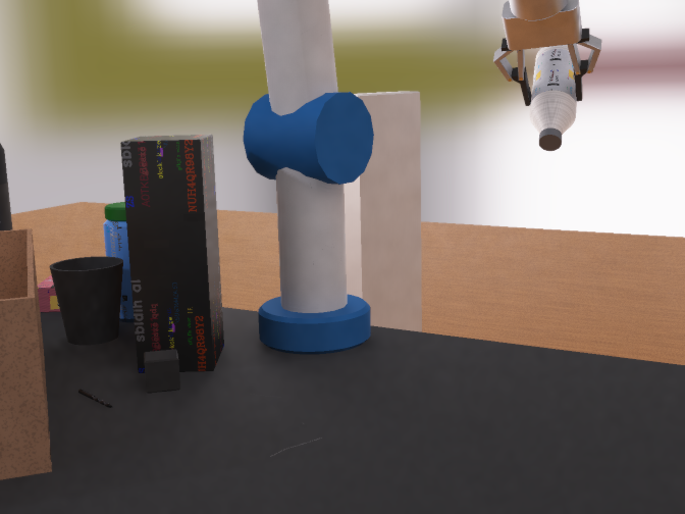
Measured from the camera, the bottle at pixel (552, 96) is 115.0 cm away.
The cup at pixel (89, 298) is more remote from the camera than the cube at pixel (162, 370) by 12.6 cm.
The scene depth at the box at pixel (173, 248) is 74.3 cm.
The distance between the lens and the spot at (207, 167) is 76.0 cm.
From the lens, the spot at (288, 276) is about 82.1 cm away.
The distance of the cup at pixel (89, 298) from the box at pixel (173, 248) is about 14.8 cm.
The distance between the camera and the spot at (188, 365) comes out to 76.4 cm.
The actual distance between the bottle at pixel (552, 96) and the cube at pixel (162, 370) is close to 68.8 cm.
